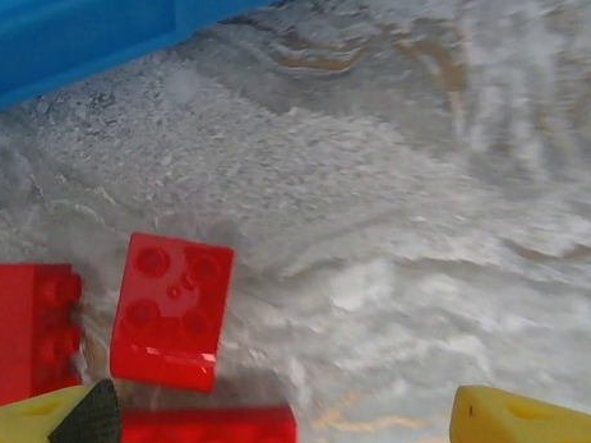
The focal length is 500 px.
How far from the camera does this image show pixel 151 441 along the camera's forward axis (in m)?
0.143

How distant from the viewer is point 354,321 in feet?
0.568

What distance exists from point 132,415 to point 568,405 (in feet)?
0.495

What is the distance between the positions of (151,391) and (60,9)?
0.383ft

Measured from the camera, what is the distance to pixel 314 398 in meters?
0.169

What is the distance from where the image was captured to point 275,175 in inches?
6.85

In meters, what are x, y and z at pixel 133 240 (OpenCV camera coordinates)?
(-0.048, 0.006, 0.147)

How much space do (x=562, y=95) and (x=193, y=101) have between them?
0.135 m

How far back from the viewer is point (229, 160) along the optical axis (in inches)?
6.79

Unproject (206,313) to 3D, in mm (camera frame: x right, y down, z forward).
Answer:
(-27, 27, 148)

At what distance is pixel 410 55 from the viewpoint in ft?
0.601

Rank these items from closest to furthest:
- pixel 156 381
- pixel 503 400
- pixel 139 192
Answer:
pixel 503 400 < pixel 156 381 < pixel 139 192

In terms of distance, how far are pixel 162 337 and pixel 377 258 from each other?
77 millimetres

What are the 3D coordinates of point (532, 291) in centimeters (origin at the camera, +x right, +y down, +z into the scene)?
(8.5, 2.5, 18.2)

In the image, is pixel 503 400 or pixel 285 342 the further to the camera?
pixel 285 342

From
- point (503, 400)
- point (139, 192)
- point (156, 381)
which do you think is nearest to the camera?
point (503, 400)

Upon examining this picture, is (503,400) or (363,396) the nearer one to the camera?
(503,400)

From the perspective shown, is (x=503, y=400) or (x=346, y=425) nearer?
(x=503, y=400)

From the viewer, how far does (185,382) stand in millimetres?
147

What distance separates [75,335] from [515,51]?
0.601 ft

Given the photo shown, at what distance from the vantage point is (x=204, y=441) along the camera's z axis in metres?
0.145

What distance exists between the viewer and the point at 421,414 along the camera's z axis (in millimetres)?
173

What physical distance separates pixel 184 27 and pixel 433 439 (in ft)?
0.514
